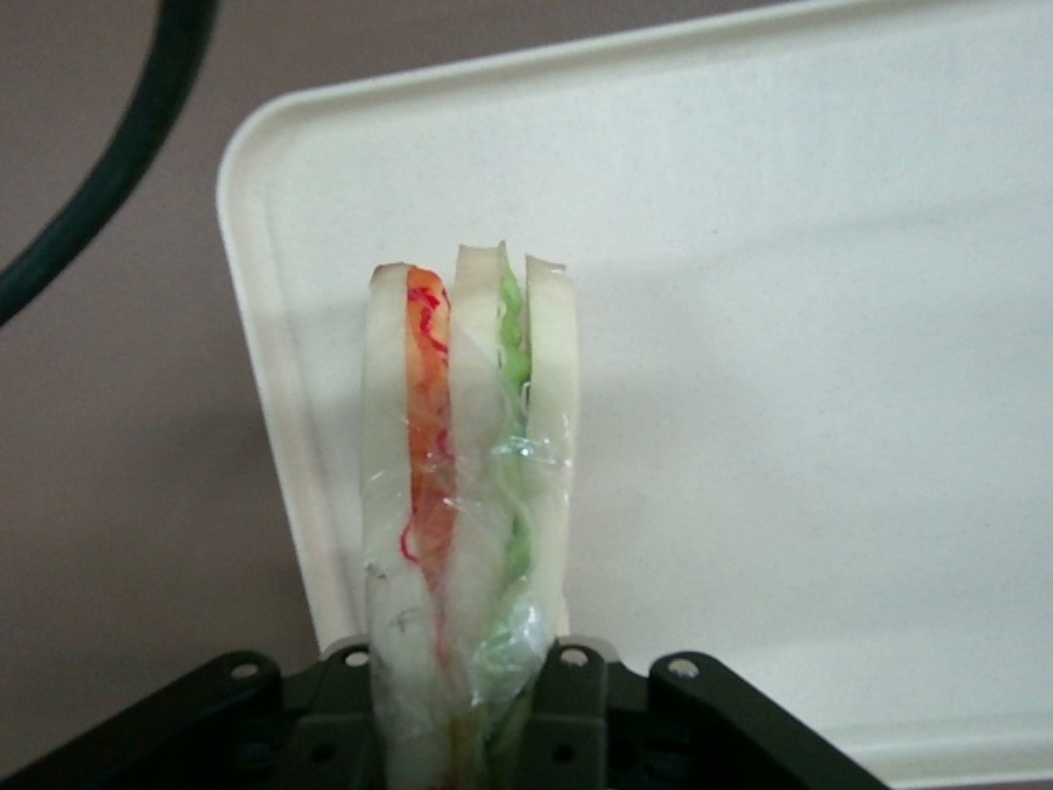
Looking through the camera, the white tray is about 0.209 meters away.
